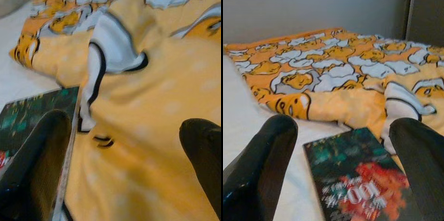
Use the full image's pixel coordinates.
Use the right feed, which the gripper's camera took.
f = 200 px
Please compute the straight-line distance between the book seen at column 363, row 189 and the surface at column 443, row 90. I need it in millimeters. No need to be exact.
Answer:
approximately 369 mm
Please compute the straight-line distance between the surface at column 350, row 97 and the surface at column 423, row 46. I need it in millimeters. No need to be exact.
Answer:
approximately 585 mm
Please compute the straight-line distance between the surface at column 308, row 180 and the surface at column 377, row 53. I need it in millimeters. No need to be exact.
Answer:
approximately 649 mm
